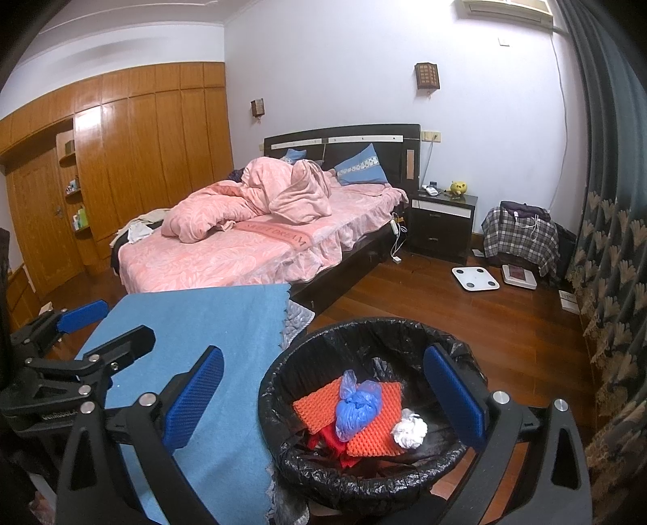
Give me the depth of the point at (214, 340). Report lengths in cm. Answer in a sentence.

The range from the camera to the point at (214, 340) is 47.9 cm.

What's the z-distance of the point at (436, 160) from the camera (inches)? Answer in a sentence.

Looking through the camera, the point at (436, 160) is about 69.8 in away.

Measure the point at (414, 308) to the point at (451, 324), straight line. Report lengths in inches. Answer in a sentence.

A straight line from the point at (414, 308) to the point at (451, 324) would be 9.4 in long.

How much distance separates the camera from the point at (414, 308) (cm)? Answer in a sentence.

The range from the camera to the point at (414, 308) is 132.7 cm.

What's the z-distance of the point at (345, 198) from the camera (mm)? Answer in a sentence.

The range from the camera to the point at (345, 198) is 1669 mm.

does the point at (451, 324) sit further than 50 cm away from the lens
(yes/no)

Yes

